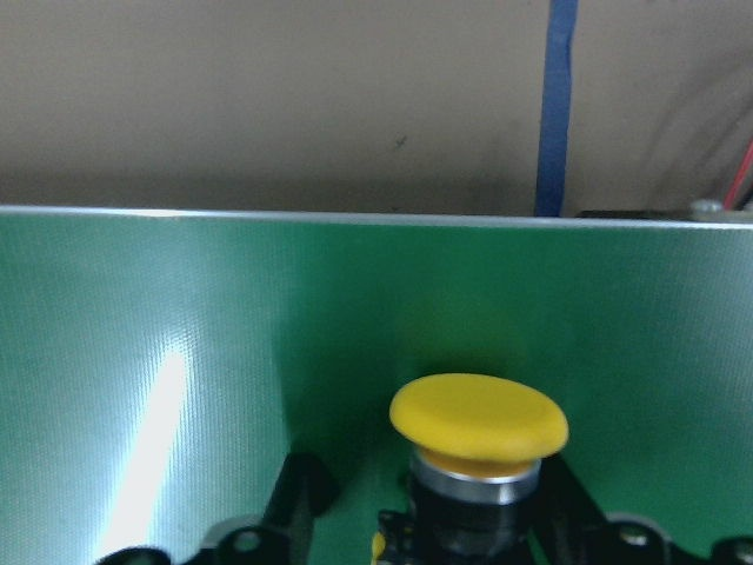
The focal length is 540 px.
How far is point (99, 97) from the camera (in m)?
0.199
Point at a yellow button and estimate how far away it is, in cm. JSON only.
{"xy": [474, 424], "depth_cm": 11.2}
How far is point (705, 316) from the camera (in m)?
0.135
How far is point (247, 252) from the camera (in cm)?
13.5
